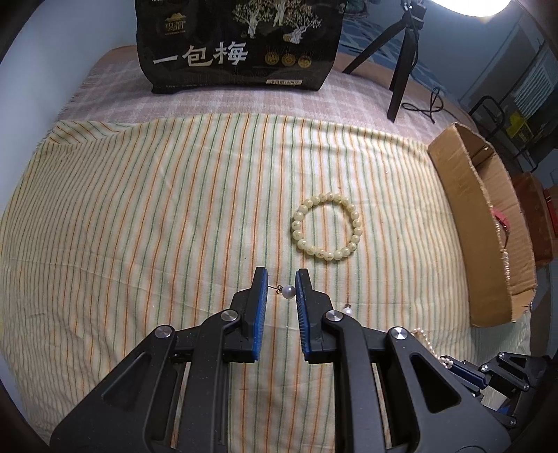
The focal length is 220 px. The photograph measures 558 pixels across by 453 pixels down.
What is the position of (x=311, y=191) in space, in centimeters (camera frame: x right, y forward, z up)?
(2.7, 18.2, 2.5)

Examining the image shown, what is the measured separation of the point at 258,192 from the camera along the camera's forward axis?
6.78 inches

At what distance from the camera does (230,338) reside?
0.222ft

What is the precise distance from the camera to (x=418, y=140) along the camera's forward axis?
10.00 inches

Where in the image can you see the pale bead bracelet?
(326,228)

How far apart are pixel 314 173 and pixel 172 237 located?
131mm

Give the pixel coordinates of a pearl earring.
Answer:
(288, 291)

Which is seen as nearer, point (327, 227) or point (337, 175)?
point (327, 227)

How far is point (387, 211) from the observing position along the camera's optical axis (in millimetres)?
189

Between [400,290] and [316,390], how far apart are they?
108mm

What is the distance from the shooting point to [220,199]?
0.538 feet

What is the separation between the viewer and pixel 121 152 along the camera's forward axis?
161mm

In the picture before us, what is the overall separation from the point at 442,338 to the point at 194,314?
0.229 metres

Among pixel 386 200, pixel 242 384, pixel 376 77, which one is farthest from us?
pixel 376 77

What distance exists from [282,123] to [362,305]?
0.186m

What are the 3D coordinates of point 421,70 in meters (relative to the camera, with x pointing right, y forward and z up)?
(0.530, 0.520, 0.558)

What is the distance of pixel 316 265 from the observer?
0.519ft

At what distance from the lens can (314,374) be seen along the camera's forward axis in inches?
4.91

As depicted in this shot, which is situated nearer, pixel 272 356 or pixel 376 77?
pixel 272 356
